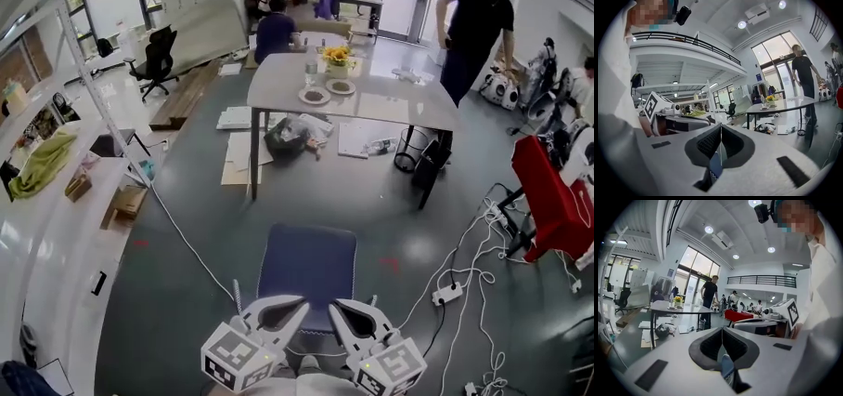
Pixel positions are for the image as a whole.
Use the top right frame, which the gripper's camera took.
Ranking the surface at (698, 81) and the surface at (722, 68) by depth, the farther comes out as the surface at (698, 81).
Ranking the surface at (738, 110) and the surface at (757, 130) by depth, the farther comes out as the surface at (738, 110).
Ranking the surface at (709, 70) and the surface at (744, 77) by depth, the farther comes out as the surface at (744, 77).
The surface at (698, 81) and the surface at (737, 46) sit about 4.12 m from each other.
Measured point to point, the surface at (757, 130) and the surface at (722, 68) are 2.61 m apart.
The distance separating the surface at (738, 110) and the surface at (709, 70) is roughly 3.23 m.
